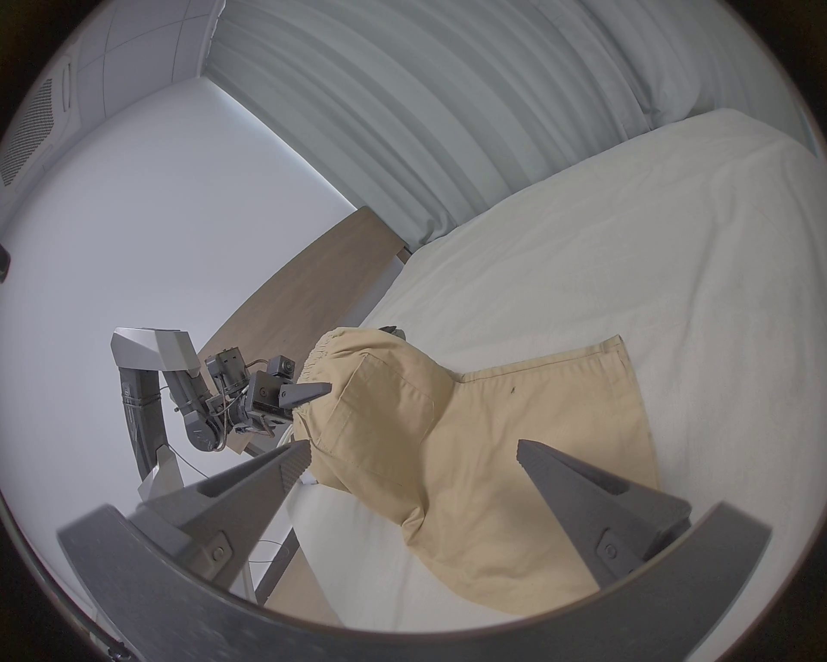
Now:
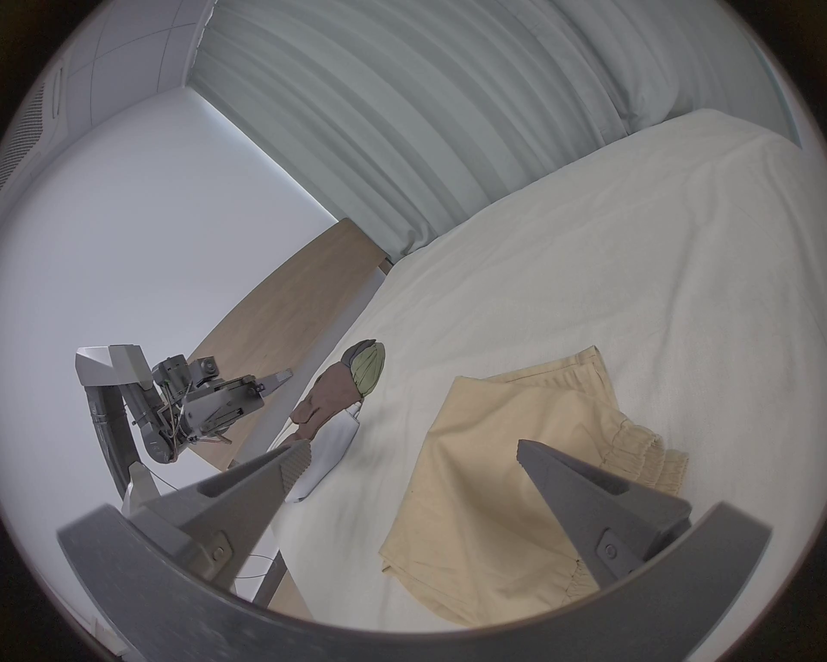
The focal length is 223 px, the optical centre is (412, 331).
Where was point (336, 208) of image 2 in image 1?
[355, 196]
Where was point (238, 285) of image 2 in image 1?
[258, 271]
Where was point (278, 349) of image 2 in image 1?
[296, 334]
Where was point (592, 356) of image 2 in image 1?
[617, 344]
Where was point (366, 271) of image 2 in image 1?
[385, 260]
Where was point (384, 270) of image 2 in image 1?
[402, 259]
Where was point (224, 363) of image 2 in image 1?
[243, 348]
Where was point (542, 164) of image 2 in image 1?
[565, 156]
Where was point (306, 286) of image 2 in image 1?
[326, 273]
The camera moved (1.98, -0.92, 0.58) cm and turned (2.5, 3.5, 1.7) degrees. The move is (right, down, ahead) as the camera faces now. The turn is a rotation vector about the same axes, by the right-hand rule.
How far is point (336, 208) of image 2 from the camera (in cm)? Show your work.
In image 1: (355, 196)
Lens distortion: too large to triangulate
Depth by eye ≈ 127.9 cm
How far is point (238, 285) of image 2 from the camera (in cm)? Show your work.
In image 1: (258, 271)
Lens distortion: too large to triangulate
Depth by eye ≈ 90.2 cm
